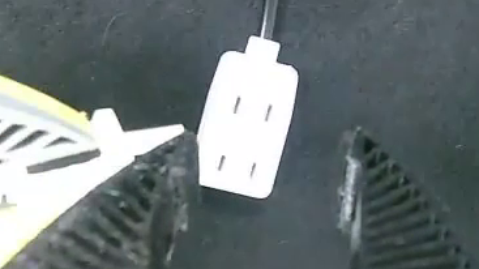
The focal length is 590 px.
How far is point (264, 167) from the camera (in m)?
0.213
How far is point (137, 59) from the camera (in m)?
0.225
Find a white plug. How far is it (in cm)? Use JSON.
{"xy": [248, 111], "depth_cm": 21.2}
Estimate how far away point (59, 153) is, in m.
0.114
